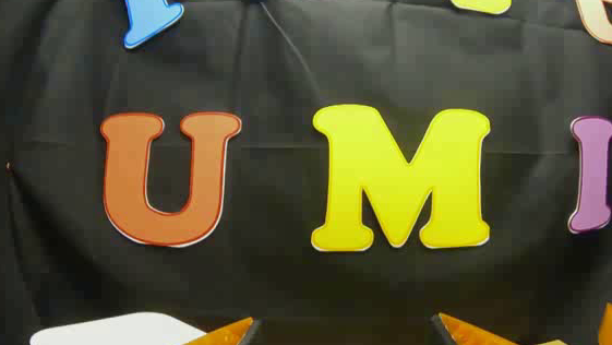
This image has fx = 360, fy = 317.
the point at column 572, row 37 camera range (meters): 0.580
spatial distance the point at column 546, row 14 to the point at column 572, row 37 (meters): 0.088
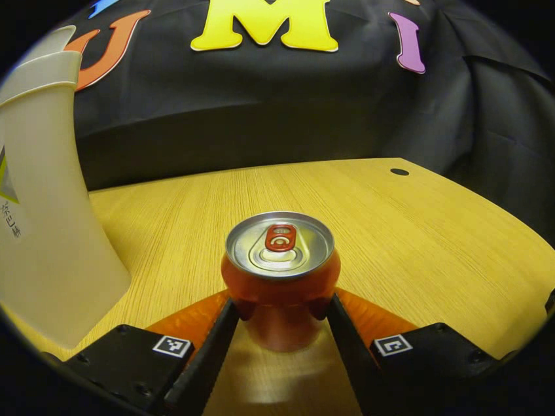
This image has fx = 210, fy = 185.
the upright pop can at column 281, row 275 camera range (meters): 0.086
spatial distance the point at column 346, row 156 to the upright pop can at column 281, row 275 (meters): 0.517
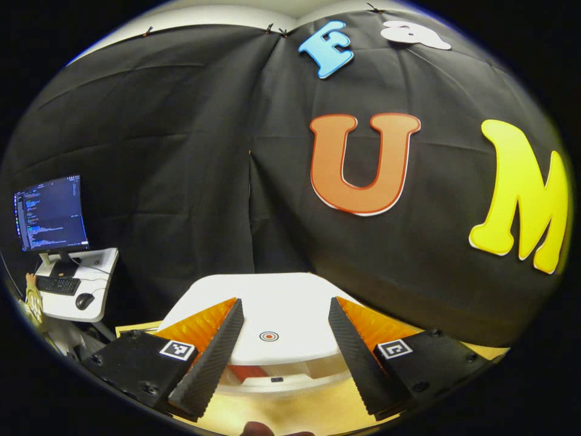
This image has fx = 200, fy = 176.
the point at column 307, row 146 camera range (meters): 0.522
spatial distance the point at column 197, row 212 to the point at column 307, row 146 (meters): 0.475
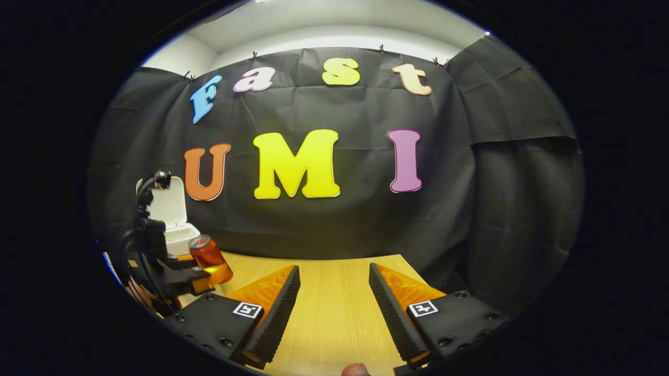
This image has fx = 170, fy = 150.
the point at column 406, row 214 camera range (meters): 0.705
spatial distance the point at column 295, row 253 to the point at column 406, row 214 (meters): 0.558
